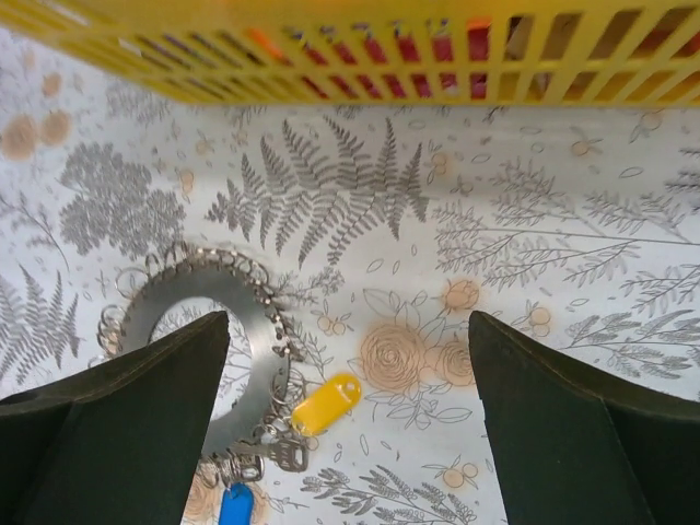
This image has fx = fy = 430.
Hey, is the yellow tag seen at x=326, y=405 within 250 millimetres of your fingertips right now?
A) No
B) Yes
B

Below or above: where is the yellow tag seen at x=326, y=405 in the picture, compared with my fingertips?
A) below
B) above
A

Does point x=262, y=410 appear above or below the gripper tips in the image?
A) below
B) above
A

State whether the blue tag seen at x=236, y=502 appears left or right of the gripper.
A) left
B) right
A

